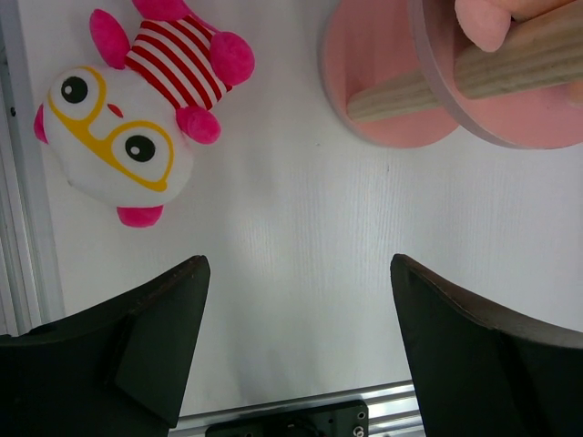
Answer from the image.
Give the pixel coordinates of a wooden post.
(x=411, y=91)
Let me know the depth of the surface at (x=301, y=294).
Its depth is about 40.4 cm.
